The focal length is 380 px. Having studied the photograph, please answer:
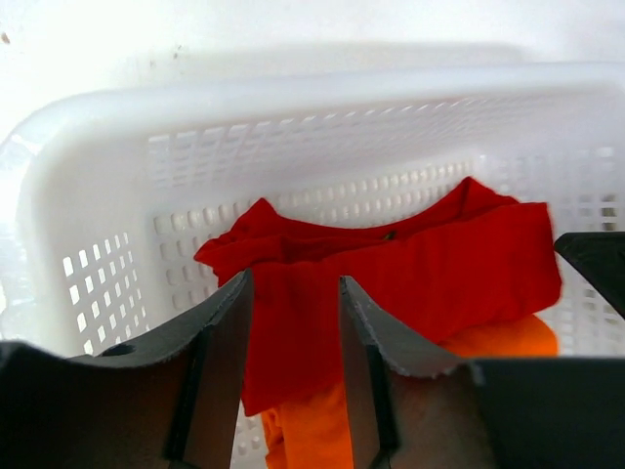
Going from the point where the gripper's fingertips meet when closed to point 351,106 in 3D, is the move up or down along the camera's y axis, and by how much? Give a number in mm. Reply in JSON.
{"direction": "up", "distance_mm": 74}

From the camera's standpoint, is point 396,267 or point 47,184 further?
point 396,267

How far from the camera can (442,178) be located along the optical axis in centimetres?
30.9

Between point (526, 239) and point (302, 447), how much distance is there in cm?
20.6

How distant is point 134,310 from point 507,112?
0.820 ft

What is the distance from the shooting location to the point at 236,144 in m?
0.170

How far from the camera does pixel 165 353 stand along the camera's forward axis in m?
0.072

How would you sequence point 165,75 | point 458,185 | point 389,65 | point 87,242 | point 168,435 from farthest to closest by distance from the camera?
point 458,185
point 389,65
point 165,75
point 87,242
point 168,435

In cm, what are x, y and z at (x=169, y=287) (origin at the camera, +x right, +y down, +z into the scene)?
(-8.6, 3.1, 23.2)

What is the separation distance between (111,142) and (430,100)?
139mm

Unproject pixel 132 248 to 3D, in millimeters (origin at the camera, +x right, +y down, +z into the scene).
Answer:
(-99, 6, 212)

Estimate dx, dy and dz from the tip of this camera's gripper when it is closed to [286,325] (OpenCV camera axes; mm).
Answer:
(-7, 30, 56)

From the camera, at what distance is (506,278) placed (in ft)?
0.884

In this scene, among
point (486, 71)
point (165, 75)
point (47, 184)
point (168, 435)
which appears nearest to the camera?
point (168, 435)

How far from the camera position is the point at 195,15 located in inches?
8.79

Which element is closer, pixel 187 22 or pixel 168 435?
pixel 168 435

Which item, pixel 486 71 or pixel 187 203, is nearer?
pixel 486 71

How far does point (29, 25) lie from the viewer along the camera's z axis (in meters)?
0.193

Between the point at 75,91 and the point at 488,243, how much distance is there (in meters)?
0.271

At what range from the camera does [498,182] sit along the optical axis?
32.7cm

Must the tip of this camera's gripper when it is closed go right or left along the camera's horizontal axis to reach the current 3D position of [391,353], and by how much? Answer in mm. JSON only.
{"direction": "right", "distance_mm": 22}

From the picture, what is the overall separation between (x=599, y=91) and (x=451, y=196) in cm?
11.2

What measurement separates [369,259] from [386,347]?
0.161 meters

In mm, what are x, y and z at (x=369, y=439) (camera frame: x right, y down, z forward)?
(11, 39, 72)

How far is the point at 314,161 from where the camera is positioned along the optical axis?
23.4cm

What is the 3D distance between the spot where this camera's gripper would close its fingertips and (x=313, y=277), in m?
0.065

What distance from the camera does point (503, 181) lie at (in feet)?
1.062
